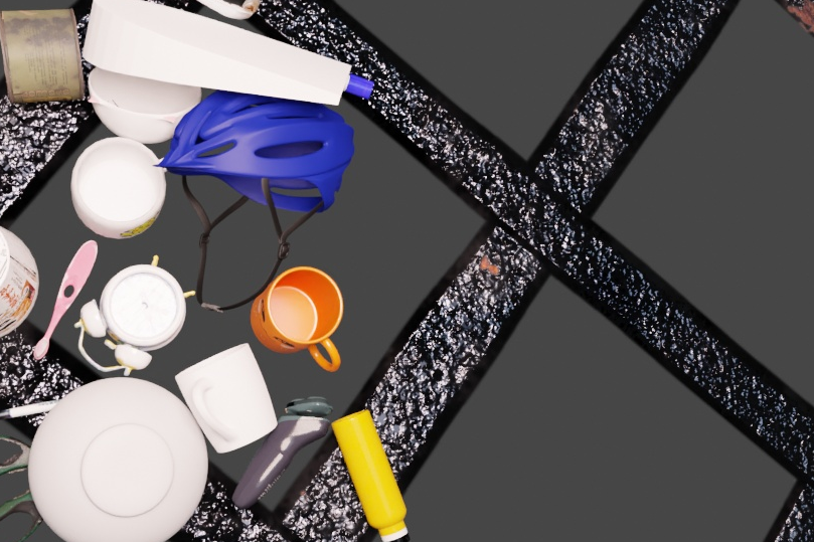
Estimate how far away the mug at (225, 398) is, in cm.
91.8
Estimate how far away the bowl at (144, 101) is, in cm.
95.2
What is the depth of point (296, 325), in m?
0.91
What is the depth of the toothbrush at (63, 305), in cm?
94.0
